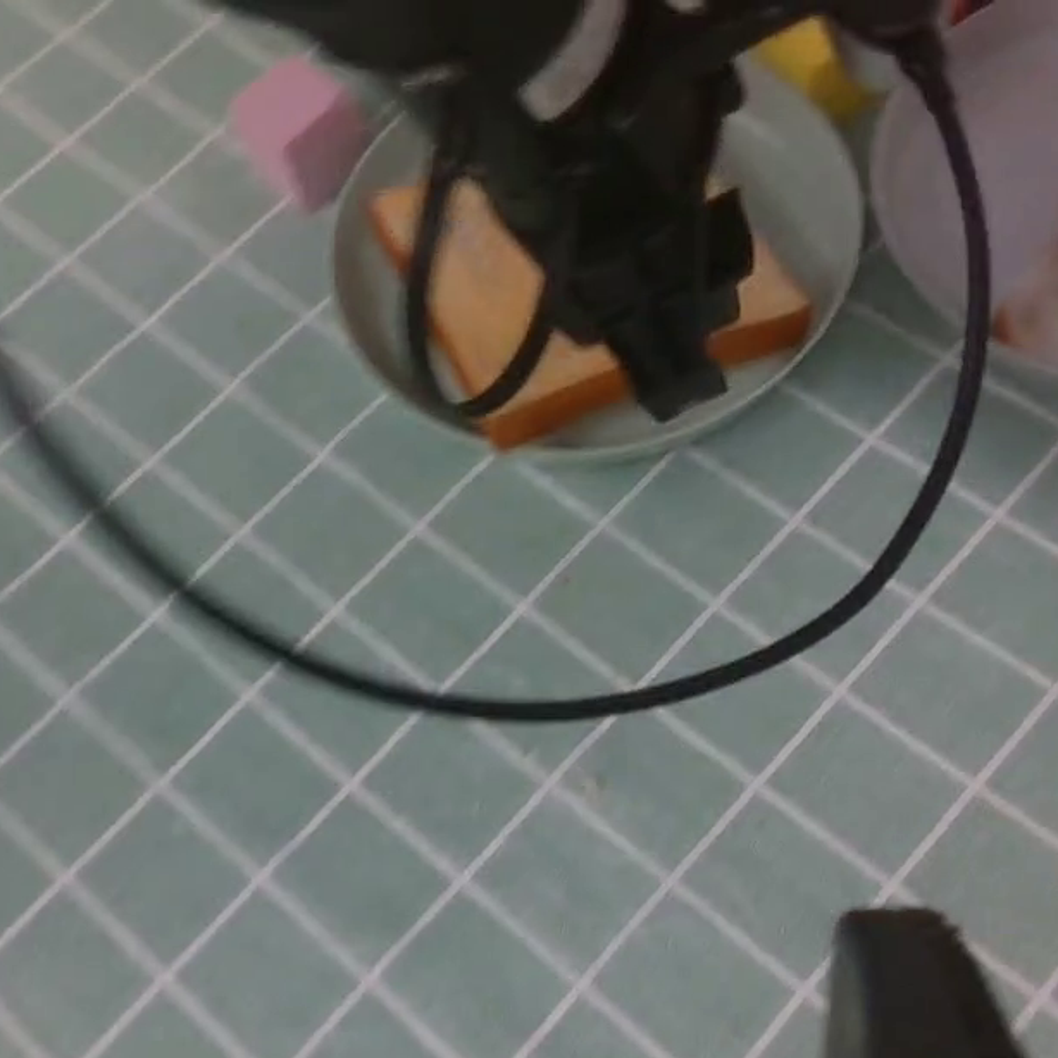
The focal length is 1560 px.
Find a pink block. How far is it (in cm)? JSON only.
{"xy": [295, 114], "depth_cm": 57.8}
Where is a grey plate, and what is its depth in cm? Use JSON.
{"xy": [784, 157], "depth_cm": 56.9}
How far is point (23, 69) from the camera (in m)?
0.67
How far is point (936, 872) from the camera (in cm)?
45.0
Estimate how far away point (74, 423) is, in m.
0.57
